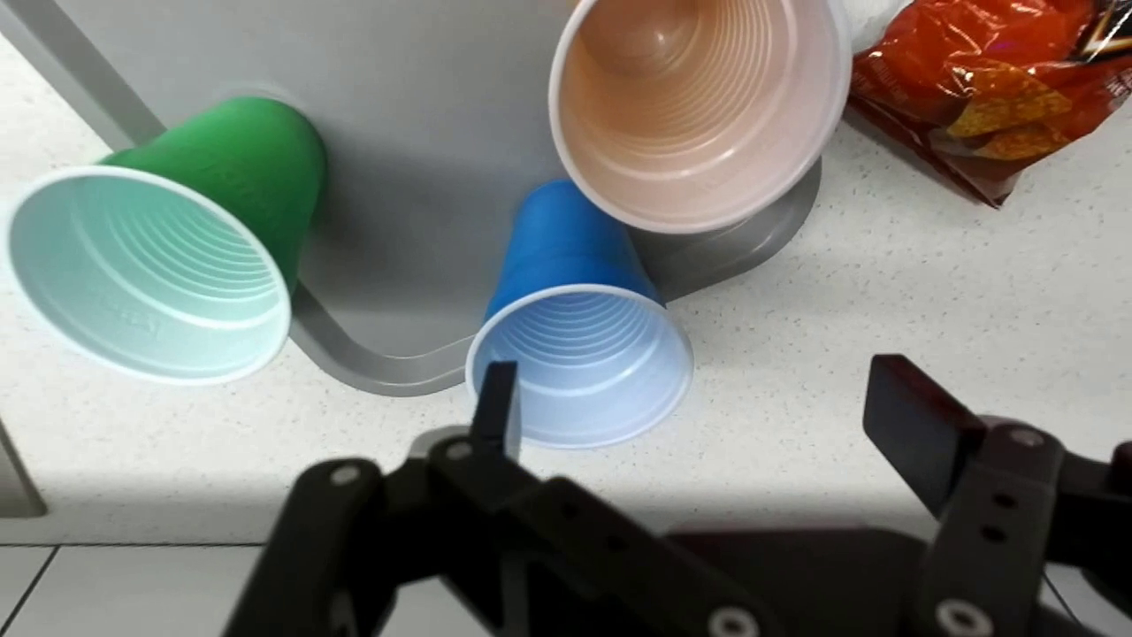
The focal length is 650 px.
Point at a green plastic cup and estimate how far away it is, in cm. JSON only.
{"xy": [155, 235], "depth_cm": 27.7}
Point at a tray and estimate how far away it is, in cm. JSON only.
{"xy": [410, 73], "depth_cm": 30.2}
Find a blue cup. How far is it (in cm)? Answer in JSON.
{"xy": [576, 321], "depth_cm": 32.7}
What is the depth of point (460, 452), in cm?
11.1
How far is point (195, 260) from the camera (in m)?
0.288
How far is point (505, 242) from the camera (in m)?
0.360
